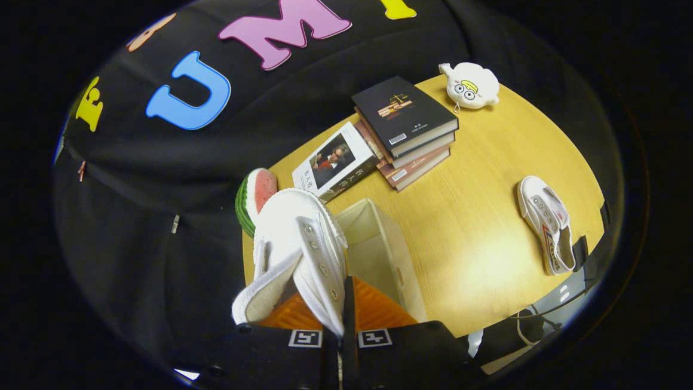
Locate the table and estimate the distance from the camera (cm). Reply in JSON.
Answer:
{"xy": [466, 217], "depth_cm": 34.5}

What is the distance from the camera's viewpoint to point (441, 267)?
1.078ft

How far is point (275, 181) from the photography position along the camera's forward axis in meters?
0.659

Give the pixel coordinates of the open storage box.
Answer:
[391, 258]

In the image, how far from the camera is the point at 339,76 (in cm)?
58.2

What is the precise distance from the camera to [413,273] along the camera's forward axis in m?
0.324

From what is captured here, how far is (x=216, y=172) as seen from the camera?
72.2cm

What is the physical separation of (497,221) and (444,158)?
0.207 metres

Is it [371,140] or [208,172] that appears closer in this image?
[371,140]

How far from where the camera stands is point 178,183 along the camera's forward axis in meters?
0.654

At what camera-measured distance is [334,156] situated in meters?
0.499

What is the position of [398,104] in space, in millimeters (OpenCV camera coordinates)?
(123, -244, 406)

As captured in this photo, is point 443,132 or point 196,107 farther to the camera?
point 196,107

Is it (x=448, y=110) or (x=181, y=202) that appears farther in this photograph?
(x=181, y=202)

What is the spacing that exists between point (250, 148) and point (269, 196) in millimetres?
298

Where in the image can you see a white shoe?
[301, 247]

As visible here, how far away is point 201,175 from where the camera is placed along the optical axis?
69.4cm

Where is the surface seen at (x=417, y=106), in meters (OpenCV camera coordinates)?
(0.160, -0.228, 0.375)

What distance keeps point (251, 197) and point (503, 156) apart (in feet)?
2.251

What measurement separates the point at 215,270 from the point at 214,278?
0.175 feet
